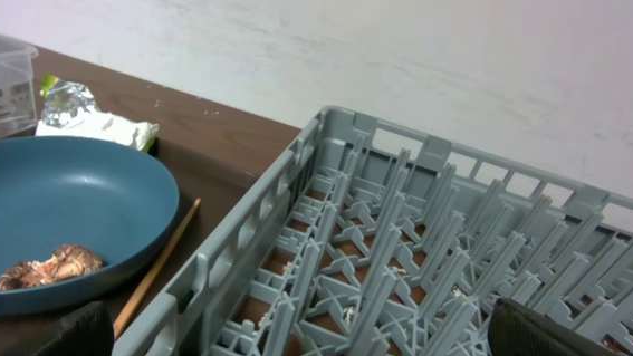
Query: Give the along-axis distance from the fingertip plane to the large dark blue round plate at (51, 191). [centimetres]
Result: Looks like 24.8 cm.
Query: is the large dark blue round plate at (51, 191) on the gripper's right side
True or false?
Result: False.
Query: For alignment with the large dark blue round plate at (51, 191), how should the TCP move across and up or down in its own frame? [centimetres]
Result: It's 24.8 cm to the left and 6.7 cm down in the gripper's frame.
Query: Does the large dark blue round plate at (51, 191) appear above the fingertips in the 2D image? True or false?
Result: True.
